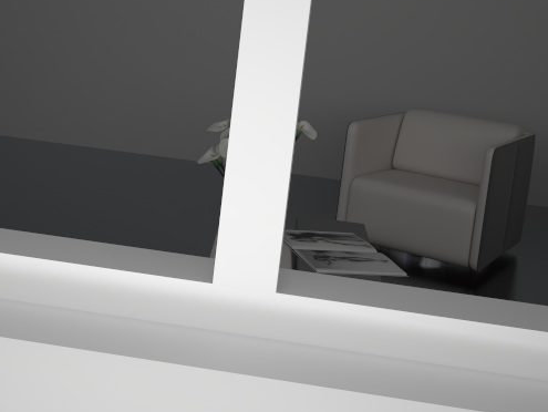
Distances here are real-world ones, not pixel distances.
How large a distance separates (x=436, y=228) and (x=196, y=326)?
12.3ft

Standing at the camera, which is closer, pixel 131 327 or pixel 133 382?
pixel 131 327

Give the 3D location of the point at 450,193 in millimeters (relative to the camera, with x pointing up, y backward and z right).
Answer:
(70, -4947, 870)

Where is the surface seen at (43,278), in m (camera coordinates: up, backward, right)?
(-0.09, -1.26, -0.30)

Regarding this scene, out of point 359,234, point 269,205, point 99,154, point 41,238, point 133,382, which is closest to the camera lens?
point 269,205

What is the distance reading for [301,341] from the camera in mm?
1256

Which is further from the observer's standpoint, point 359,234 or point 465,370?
point 359,234

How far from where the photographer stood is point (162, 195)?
19.1 feet

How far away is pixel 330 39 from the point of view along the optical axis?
677cm

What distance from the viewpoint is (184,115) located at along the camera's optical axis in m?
6.94

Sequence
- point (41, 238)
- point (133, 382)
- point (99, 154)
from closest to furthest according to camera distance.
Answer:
point (41, 238), point (133, 382), point (99, 154)

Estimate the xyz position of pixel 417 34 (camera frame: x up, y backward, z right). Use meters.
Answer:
(1.18, -6.73, 1.00)

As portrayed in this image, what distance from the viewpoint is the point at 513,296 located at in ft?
15.5

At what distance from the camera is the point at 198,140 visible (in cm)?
698

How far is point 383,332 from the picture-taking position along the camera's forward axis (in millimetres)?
1247

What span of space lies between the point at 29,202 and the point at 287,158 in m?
4.28

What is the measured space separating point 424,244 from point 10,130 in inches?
137

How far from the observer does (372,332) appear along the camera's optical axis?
4.10 feet

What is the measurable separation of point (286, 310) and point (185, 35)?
5.76 meters

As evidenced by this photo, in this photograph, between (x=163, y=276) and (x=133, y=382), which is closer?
(x=163, y=276)

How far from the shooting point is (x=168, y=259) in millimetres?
1321

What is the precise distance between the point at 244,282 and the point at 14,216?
3.92m

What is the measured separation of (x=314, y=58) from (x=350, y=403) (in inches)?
212
